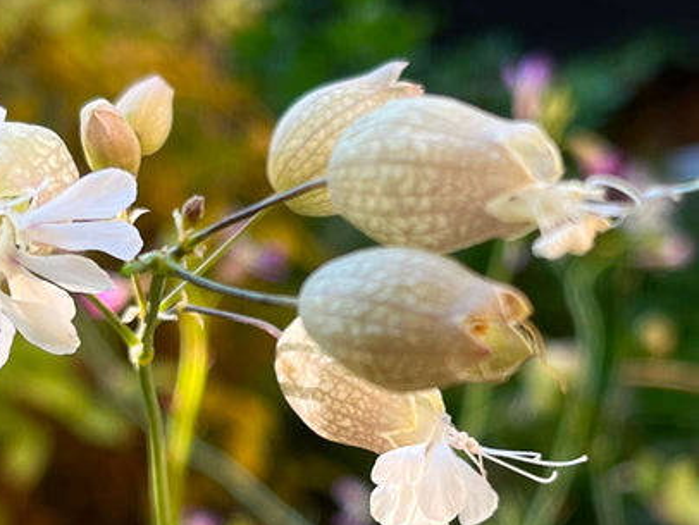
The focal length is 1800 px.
Q: distance between the drooping bloom seen at (469, 183) and the seed pod seen at (415, 319)? Round it.
=> 1 cm
how long the drooping bloom seen at (469, 183) is? Round it.
=> 2 cm
Tell me how wide the seed pod seen at (415, 319) is. Round it.
=> 1 cm
Find the distance between the nodding flower seen at (400, 446) and the camera. Round it.
=> 13 cm
How wide is the drooping bloom seen at (469, 183), so I know how far to open the claw? Round it.
=> 1 cm
For a two-finger grasp, how wide is the nodding flower seen at (400, 446)? Round it.
=> 1 cm
